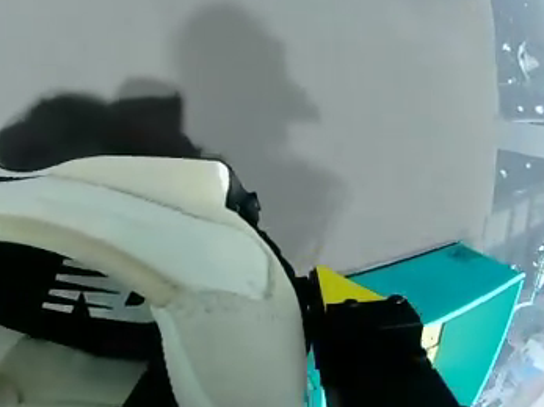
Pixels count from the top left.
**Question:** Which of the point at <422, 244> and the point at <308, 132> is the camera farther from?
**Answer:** the point at <422, 244>

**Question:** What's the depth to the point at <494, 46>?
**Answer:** about 389 mm

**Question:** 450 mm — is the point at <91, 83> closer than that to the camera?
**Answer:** yes

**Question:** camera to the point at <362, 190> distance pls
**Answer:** about 398 mm

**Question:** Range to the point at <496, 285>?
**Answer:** about 340 mm

